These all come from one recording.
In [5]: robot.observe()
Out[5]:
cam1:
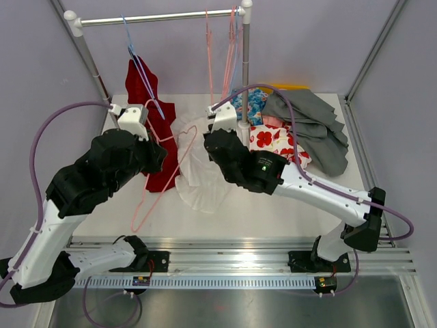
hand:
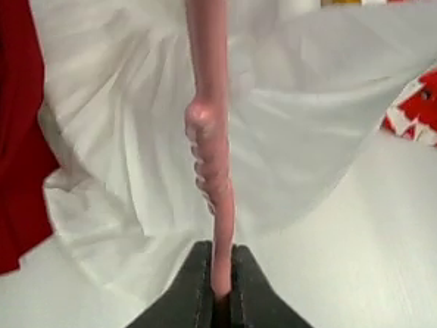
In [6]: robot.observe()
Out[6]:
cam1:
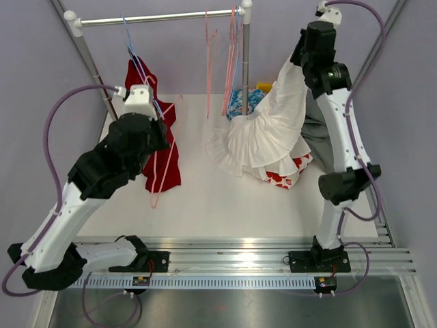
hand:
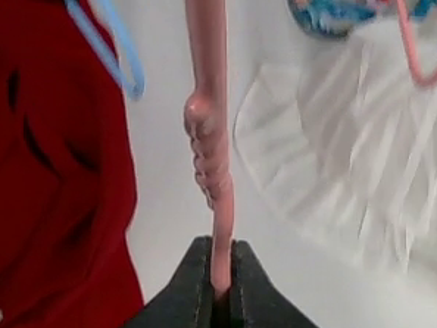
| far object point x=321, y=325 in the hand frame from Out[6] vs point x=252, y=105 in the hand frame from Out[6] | Point x=252, y=105 in the hand frame from Out[6] |
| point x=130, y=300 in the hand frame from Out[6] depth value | 51.2 cm |
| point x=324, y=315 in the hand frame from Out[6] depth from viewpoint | 53.6 cm |
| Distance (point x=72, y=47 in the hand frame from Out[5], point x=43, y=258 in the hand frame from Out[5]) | 19.7 cm |
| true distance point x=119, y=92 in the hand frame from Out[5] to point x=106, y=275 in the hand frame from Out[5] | 17.0 cm |
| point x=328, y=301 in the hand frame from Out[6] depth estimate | 54.2 cm |
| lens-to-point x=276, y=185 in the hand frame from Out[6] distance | 58.5 cm |
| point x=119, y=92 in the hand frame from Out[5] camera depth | 54.2 cm |
